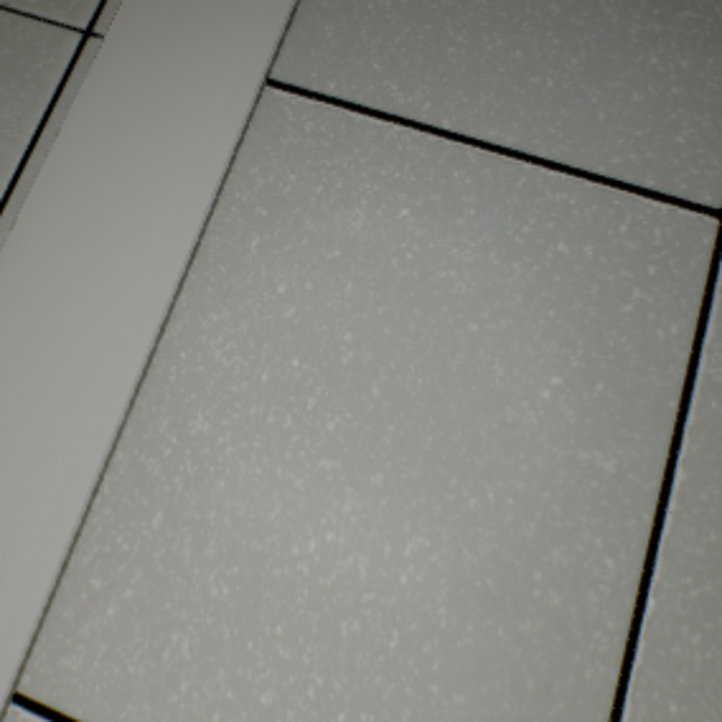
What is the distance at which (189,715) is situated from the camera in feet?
3.93

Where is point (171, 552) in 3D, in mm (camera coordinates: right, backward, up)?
(-279, -1226, -265)

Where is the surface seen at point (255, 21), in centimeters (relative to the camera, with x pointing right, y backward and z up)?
(-18, -132, 59)

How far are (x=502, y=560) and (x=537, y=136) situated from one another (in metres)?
0.65

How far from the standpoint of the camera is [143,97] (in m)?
1.30

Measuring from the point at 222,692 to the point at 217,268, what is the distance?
1.97 ft

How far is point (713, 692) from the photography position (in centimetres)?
121

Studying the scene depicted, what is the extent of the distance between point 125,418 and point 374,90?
2.20ft

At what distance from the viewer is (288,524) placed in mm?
1233

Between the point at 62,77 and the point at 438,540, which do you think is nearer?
the point at 438,540

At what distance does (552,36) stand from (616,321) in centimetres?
49

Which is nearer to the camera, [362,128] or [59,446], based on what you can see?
[59,446]

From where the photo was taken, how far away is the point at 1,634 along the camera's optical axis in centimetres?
118

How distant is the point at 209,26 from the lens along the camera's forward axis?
4.31 ft

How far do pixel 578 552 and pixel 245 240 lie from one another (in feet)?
2.18

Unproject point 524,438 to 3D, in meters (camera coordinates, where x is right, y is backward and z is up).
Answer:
(0.23, -1.25, -0.10)

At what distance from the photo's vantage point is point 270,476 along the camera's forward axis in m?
1.24

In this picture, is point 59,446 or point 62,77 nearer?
point 59,446

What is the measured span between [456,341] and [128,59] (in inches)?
28.6

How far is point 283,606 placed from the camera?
1.22 m

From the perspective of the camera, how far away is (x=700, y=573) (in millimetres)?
1230
